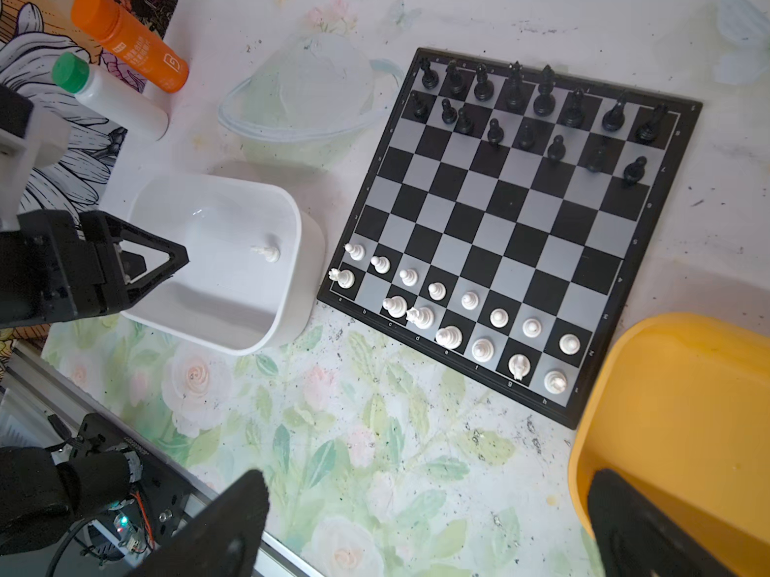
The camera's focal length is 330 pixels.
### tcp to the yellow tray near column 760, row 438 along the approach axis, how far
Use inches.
4.7

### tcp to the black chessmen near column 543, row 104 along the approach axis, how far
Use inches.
11.6

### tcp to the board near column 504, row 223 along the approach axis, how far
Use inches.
9.9

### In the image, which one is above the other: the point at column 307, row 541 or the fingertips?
The fingertips

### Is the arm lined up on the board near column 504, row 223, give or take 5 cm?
No

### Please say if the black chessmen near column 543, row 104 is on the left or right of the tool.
right

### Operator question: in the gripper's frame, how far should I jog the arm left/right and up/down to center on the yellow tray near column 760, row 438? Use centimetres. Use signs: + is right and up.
(25.9, -11.8)

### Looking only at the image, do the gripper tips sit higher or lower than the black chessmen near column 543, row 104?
Lower

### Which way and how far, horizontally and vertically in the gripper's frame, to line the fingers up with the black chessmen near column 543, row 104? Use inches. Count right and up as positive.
(4.5, 3.9)

